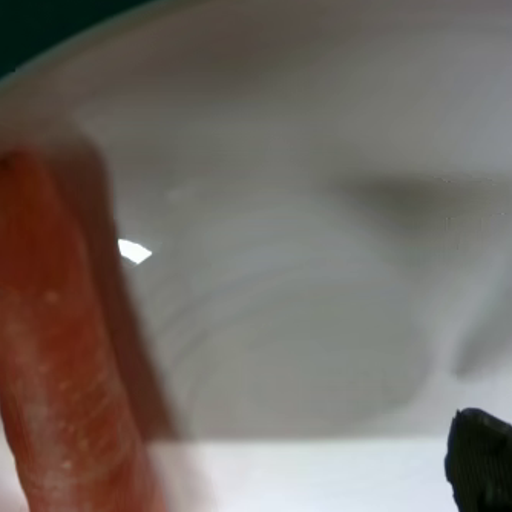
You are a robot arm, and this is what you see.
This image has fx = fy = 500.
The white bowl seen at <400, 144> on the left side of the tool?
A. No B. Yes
A
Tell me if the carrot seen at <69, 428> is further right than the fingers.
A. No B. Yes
A
